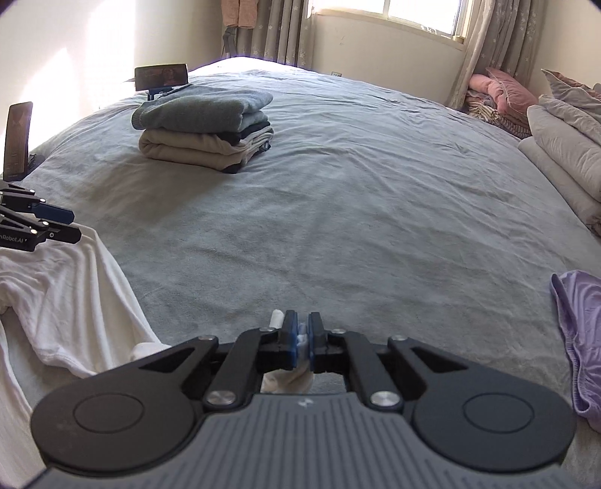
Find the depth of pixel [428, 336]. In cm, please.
23 centimetres from the camera.
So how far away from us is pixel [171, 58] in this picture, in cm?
Close to 150 centimetres.
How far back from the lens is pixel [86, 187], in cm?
That's 33 centimetres.
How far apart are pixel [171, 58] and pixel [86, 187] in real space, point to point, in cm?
approx 184 centimetres
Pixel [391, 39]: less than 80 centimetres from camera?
no
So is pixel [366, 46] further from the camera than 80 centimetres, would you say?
yes
